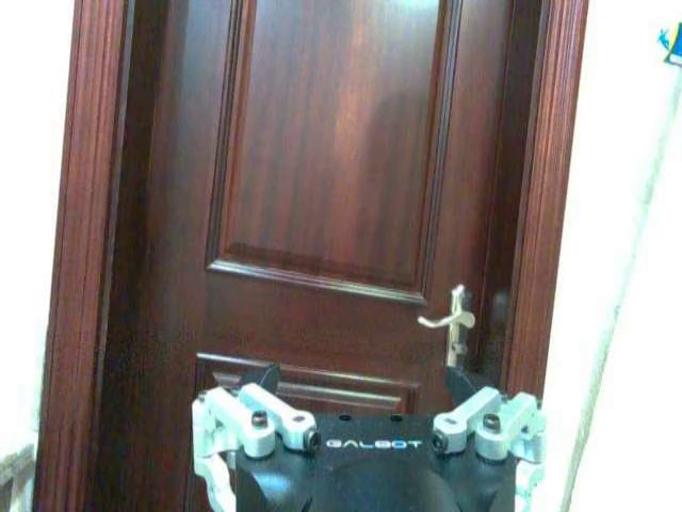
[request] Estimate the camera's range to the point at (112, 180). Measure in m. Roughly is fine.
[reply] 0.53m
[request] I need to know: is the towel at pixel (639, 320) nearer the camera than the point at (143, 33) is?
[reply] no
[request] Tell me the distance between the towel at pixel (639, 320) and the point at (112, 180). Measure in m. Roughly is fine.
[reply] 0.96m
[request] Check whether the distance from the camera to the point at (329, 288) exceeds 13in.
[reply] yes
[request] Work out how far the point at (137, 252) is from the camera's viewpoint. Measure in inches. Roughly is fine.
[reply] 24in
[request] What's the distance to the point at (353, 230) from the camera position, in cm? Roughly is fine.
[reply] 68cm
